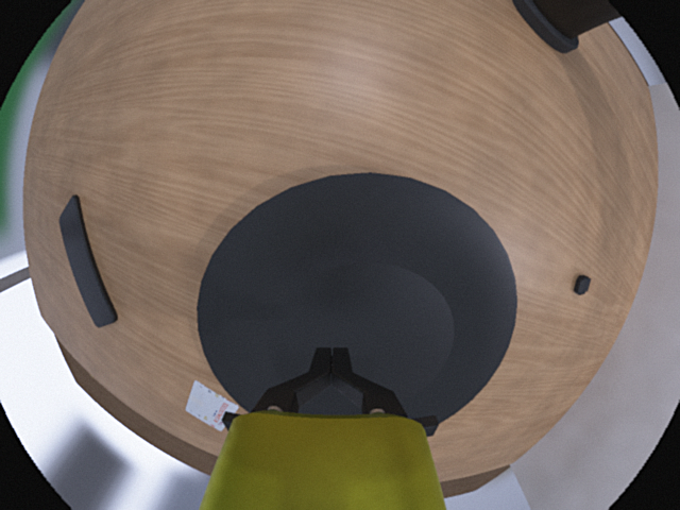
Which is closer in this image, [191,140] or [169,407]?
[191,140]

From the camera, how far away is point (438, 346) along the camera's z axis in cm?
15.9

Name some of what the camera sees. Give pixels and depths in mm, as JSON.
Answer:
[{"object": "plate", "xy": [360, 293], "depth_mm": 147}, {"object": "phone", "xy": [87, 265], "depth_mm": 142}, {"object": "card", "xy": [208, 406], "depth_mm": 191}, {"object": "plug", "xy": [581, 285], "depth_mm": 141}]

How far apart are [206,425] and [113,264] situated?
22.8 cm

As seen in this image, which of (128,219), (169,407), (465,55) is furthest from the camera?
(169,407)

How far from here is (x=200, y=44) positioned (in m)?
0.102

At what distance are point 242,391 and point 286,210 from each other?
0.520 feet

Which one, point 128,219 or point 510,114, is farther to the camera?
point 128,219

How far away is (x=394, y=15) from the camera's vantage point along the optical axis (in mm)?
98

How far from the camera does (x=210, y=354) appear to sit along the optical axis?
0.151m

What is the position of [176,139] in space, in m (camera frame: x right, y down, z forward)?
(-0.119, -0.084, 0.124)

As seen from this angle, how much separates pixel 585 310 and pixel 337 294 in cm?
31.1

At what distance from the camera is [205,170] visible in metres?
0.131

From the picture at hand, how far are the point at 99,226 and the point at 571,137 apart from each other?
0.466 metres

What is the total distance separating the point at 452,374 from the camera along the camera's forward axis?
0.537 feet

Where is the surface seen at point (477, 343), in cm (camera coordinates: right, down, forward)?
(11.0, 7.1, 15.2)

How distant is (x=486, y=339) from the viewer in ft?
0.492

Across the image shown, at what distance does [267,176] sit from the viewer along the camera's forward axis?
0.133m
